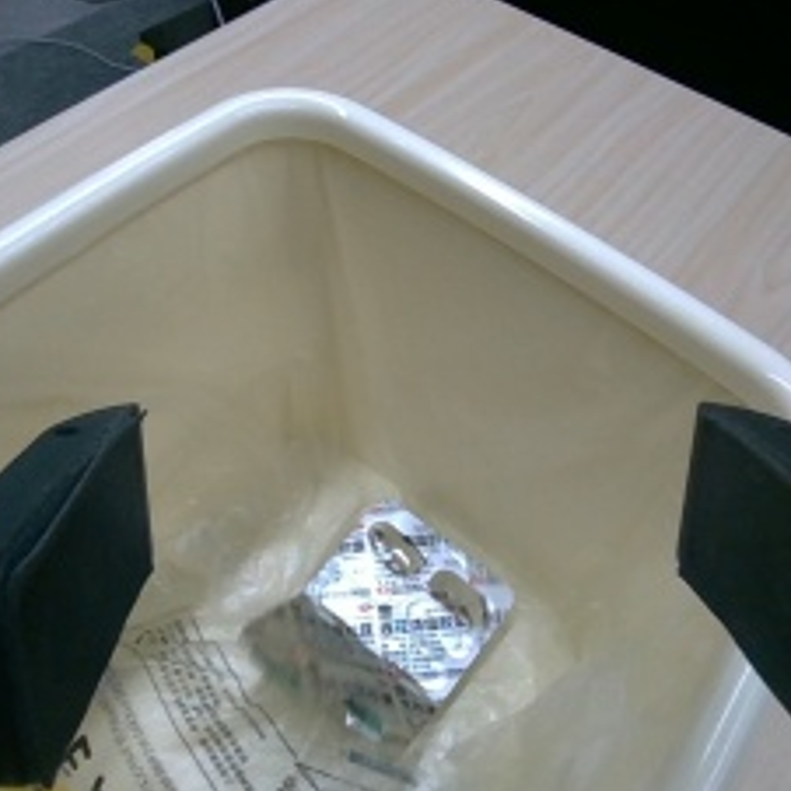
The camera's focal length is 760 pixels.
Query: For the silver blister pack, is its width over 3cm? Return a boolean.
Result: True
